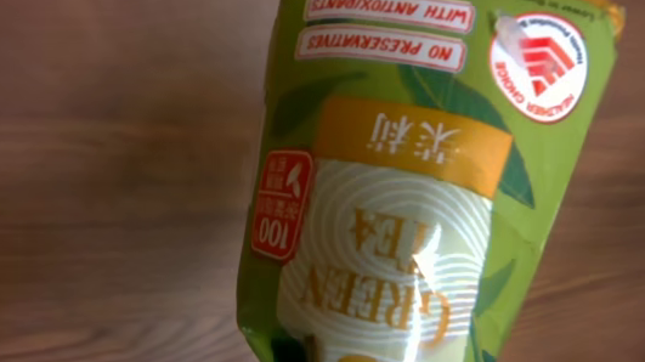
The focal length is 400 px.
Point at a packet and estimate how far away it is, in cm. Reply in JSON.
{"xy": [435, 83], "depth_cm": 6.2}
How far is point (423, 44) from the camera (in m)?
0.062
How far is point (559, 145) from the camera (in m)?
0.066
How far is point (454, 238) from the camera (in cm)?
6.1
